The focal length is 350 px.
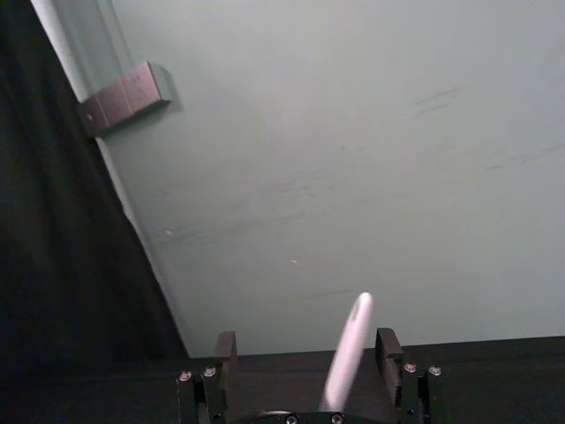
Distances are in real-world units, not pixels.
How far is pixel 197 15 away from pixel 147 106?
0.230 m

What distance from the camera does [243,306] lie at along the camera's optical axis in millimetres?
888

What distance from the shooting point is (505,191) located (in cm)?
61.1

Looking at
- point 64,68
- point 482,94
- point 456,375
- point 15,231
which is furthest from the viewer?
point 64,68

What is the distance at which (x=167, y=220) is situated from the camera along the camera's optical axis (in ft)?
3.009

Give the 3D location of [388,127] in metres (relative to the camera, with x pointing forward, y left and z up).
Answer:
(0.658, -0.203, 0.162)

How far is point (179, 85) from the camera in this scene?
0.802m

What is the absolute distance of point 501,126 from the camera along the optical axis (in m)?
0.591

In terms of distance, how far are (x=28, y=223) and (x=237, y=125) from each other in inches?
21.50

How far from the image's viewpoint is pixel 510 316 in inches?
25.96

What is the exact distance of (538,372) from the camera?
31.7 centimetres

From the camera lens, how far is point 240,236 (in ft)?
2.756

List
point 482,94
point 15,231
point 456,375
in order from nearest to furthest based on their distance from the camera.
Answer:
point 456,375 → point 482,94 → point 15,231

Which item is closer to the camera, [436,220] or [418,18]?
[418,18]

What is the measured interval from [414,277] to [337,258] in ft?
0.529

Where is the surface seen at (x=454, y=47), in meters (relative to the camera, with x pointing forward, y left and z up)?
(0.589, -0.294, 0.283)

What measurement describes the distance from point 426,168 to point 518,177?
0.493ft

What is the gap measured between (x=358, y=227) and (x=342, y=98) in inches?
10.31

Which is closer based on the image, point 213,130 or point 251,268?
point 213,130

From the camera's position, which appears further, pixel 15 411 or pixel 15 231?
pixel 15 231

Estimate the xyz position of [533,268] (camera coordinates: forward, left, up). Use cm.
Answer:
(62.5, -45.7, -10.2)

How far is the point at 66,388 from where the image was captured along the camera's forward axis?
0.615 m

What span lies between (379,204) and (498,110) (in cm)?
25.9
